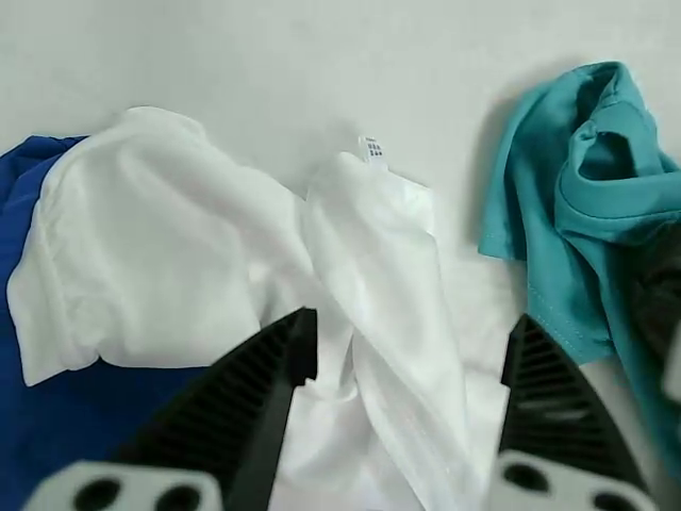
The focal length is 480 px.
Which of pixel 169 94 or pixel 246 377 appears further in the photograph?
pixel 169 94

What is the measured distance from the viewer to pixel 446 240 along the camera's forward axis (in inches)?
9.70

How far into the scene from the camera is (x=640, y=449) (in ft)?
0.736

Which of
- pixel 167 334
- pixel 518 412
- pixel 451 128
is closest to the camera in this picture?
pixel 518 412

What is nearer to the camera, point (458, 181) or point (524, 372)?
point (524, 372)

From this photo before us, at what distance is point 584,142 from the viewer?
21.9 centimetres

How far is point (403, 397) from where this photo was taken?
0.203 meters

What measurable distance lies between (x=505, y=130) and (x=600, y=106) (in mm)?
41

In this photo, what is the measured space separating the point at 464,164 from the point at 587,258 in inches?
2.94

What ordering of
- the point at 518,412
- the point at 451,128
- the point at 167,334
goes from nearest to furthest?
the point at 518,412 < the point at 167,334 < the point at 451,128

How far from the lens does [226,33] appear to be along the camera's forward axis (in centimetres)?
27.6

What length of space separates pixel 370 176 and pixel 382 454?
13.7cm

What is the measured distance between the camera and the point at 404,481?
0.215m

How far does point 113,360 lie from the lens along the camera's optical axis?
204 millimetres

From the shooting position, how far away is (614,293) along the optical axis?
0.718 ft

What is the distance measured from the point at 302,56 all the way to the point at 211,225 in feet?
0.366

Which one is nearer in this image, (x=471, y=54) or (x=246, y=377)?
(x=246, y=377)

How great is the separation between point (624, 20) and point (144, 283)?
0.274m

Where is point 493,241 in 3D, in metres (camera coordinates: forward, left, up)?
(0.241, -0.076, 0.007)

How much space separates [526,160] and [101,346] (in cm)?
21.2

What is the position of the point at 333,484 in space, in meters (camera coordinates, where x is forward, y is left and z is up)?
(0.240, 0.003, -0.114)

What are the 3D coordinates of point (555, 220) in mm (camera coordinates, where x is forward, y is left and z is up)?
(226, -101, 16)

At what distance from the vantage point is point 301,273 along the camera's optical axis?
22.7cm
